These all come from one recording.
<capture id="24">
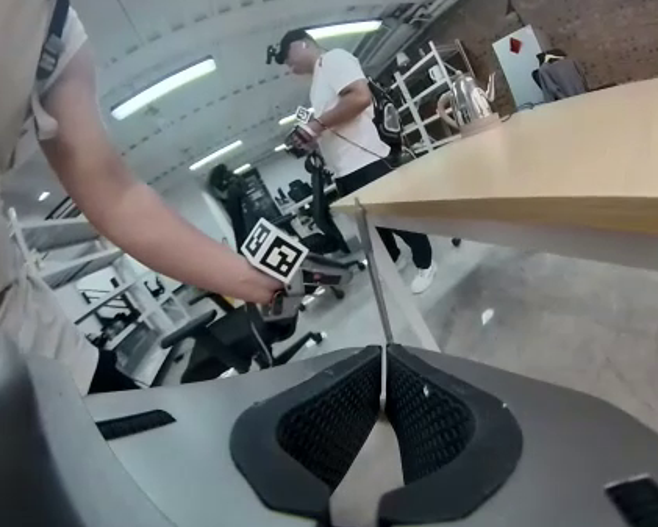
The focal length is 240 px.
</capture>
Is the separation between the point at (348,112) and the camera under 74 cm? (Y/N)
N
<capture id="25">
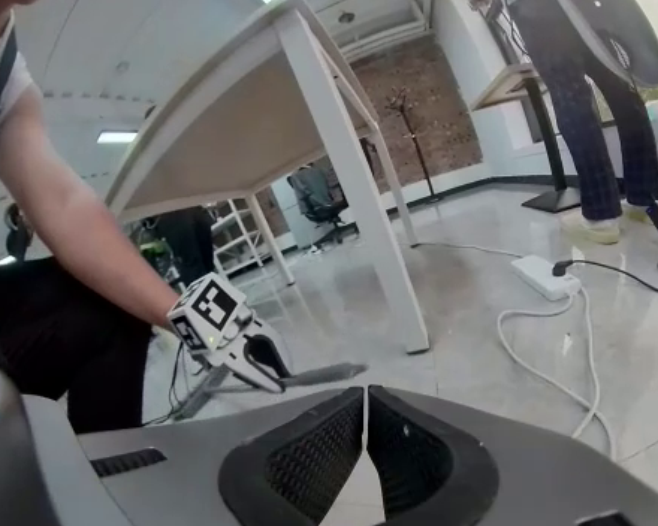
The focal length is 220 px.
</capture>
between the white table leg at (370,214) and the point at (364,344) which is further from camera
I think the point at (364,344).
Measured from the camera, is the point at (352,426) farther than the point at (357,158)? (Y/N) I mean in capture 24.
N
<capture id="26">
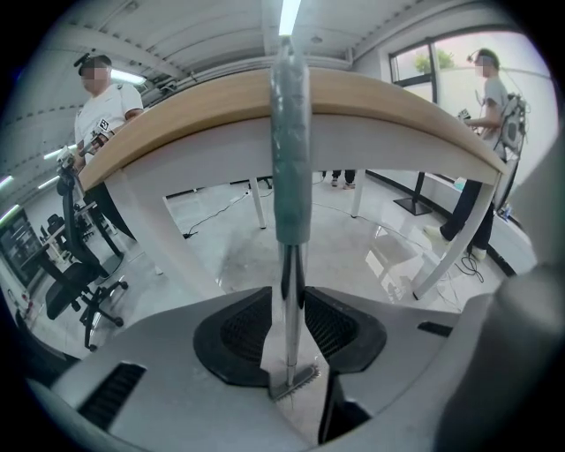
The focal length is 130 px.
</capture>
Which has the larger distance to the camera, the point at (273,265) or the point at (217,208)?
The point at (217,208) is farther.
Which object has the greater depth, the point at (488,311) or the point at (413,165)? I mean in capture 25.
The point at (413,165).
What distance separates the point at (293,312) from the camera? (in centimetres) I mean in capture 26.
Approximately 9.5 cm.
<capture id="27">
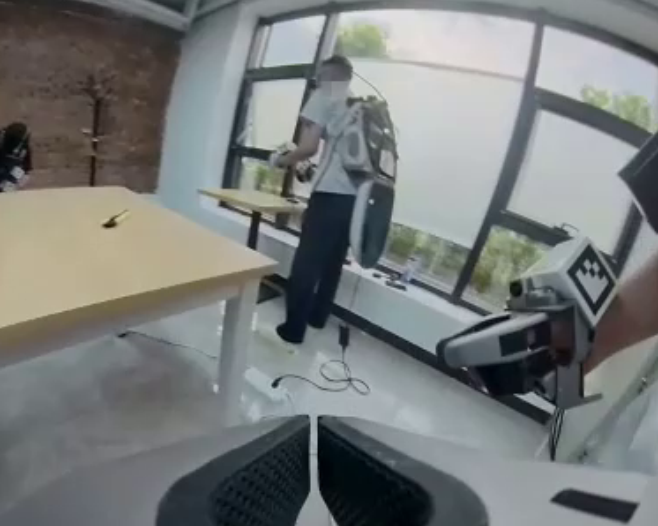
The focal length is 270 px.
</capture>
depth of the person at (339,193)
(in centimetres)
Roughly 131.4 cm.
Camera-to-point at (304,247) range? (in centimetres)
139.0 cm from the camera.
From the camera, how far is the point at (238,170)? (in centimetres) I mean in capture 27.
I'd estimate 268.8 cm.
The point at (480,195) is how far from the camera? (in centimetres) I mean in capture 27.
Roughly 177.0 cm.
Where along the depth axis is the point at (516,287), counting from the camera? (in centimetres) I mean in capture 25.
About 49.4 cm.
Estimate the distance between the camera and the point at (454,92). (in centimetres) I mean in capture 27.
173.5 cm, roughly.
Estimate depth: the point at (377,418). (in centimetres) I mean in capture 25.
Maybe 8.7 cm.
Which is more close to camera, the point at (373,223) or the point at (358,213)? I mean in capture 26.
The point at (373,223) is nearer.
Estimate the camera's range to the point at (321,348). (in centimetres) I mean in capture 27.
The camera is 157.8 cm from the point at (321,348).
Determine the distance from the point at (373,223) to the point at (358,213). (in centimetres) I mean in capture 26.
About 21.6 cm apart.
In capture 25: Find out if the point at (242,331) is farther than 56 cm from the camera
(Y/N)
N
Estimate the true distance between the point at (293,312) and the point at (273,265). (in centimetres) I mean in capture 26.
It comes to 80.1 cm.
